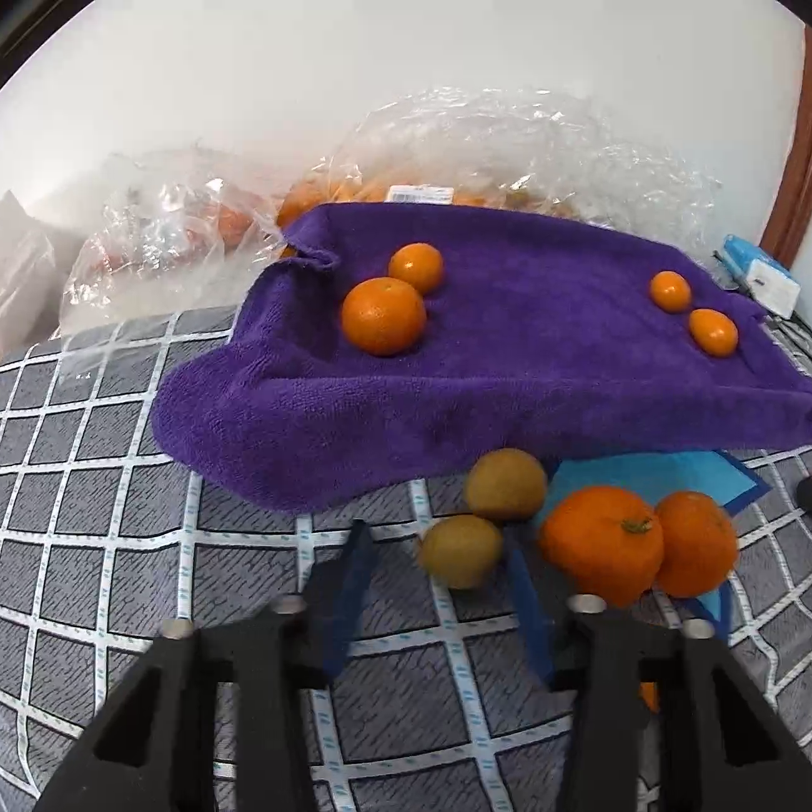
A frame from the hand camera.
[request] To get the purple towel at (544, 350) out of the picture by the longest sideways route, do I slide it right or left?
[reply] left
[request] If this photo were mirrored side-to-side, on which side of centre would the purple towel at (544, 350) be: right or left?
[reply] left
